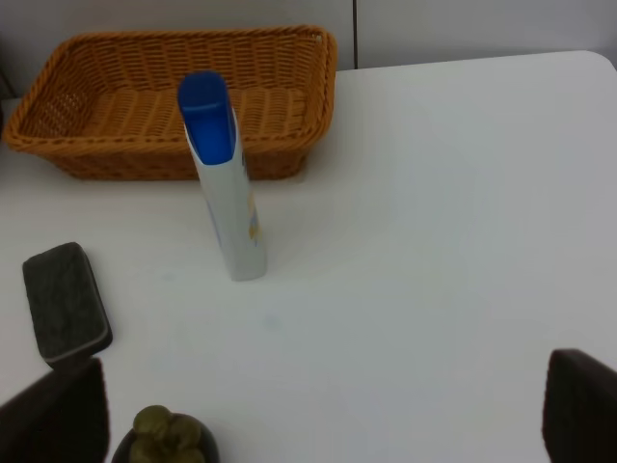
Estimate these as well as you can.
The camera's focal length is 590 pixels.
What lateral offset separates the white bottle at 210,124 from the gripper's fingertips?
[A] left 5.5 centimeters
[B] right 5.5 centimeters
A
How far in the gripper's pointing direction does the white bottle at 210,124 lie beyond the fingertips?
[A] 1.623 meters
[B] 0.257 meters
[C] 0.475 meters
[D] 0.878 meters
B
